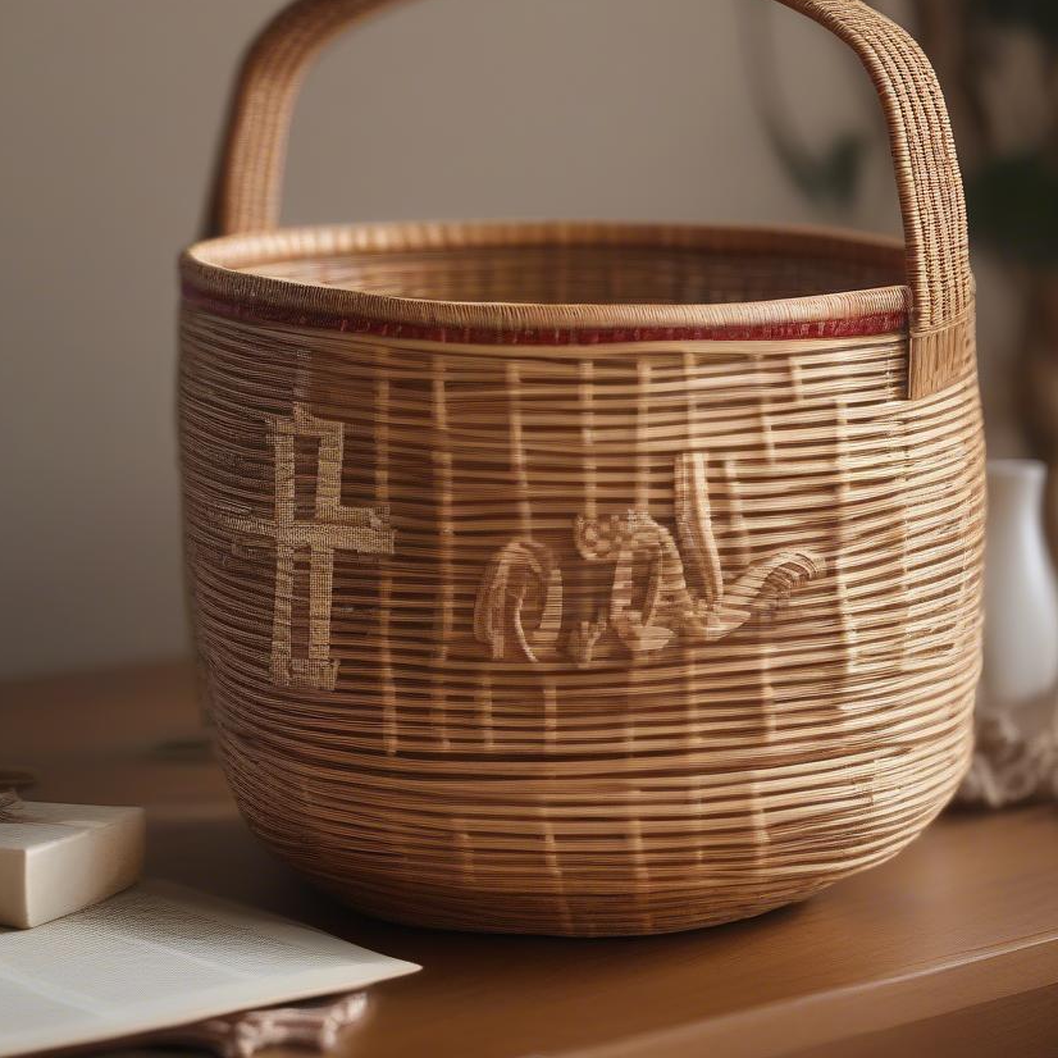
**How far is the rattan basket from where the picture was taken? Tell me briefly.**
Roughly 800 mm.

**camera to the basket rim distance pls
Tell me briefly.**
Estimated at 801 mm.

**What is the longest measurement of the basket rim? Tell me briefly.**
That's around 224 mm.

